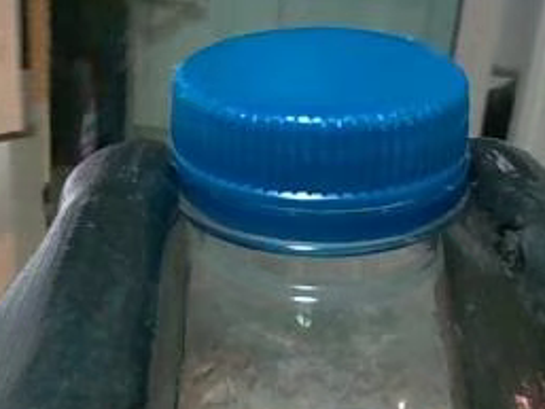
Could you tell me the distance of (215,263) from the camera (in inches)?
3.22

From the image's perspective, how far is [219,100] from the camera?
76 mm

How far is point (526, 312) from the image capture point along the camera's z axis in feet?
0.230

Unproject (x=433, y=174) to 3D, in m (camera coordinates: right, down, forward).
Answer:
(0.014, -0.003, 0.076)

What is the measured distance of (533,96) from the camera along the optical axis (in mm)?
988

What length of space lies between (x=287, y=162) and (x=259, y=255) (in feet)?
0.034

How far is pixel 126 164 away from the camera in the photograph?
8.5 centimetres

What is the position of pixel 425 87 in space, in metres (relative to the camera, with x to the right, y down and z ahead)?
(0.014, -0.011, 0.078)

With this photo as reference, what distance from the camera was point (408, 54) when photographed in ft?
0.291

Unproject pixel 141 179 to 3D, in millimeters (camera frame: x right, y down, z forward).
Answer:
(-13, -3, 83)

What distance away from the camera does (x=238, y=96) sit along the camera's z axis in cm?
7.7

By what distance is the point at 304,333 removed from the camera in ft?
0.277

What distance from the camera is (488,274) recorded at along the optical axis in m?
0.077
